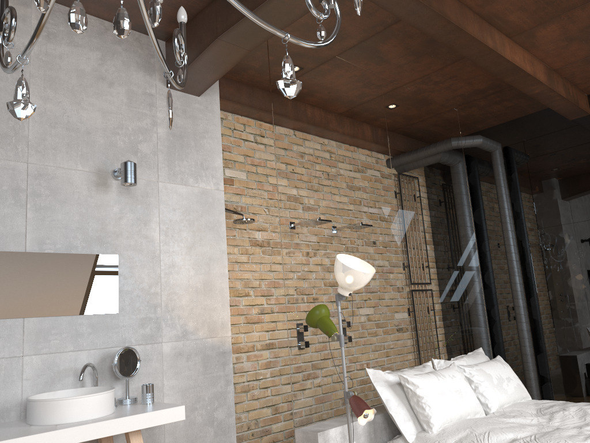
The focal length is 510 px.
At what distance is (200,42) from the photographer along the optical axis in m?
3.57

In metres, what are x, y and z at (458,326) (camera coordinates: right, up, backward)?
(1.57, -1.01, -4.91)

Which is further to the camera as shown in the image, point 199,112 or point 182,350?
point 199,112

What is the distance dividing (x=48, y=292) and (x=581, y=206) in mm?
5277

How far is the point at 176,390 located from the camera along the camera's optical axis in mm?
3463

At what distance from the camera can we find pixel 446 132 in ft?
18.0

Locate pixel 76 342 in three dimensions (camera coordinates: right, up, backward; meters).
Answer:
(-1.31, -0.73, -3.08)

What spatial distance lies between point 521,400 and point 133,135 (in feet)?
12.1

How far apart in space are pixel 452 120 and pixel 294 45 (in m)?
2.38

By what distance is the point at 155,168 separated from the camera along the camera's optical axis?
368cm

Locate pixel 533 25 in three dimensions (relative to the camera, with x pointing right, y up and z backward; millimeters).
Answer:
(1911, 1574, -4099)

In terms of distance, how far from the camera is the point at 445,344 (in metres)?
4.70

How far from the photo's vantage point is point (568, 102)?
5193 mm

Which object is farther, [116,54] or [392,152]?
[392,152]

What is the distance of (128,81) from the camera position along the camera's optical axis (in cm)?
365

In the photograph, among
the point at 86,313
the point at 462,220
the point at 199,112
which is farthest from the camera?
the point at 462,220

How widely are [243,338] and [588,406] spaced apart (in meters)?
2.69

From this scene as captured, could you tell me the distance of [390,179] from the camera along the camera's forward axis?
4582 millimetres

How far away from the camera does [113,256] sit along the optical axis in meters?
3.33

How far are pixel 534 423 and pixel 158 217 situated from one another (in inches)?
116

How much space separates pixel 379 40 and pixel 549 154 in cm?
289

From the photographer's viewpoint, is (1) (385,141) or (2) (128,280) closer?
(2) (128,280)

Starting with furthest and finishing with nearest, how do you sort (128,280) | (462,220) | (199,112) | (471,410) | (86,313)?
1. (462,220)
2. (199,112)
3. (471,410)
4. (128,280)
5. (86,313)
